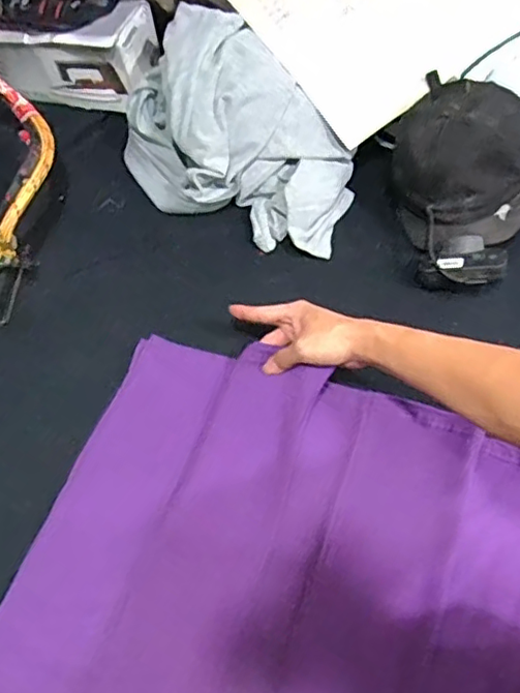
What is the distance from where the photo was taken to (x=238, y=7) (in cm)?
84.9

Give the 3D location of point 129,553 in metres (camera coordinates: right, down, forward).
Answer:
(-0.132, 0.210, 0.610)

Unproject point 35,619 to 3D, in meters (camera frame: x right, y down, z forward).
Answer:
(-0.215, 0.261, 0.572)

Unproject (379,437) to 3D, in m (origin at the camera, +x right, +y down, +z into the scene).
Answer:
(0.131, 0.099, 0.666)

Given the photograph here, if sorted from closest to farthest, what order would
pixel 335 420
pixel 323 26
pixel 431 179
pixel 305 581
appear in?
pixel 305 581 → pixel 335 420 → pixel 431 179 → pixel 323 26

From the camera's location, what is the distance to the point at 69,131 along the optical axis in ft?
3.12

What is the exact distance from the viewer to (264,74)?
2.632 feet

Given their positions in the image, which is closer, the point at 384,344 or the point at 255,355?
the point at 384,344

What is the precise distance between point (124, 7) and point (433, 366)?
2.295 feet

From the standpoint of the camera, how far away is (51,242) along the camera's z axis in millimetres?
828

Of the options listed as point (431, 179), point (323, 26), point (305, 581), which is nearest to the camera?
point (305, 581)

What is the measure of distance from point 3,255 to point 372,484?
20.36 inches

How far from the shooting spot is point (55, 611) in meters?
0.58

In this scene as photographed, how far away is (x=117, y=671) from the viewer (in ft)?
1.81

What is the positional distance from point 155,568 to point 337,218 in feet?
1.65

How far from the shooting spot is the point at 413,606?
58.6 centimetres

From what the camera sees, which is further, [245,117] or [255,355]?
[245,117]

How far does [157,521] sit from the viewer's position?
24.66 inches

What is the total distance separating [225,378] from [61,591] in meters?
0.28

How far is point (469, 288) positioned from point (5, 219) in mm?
567

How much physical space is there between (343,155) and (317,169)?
46 mm

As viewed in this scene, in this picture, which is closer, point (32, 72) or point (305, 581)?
point (305, 581)

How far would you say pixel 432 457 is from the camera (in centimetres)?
65.7
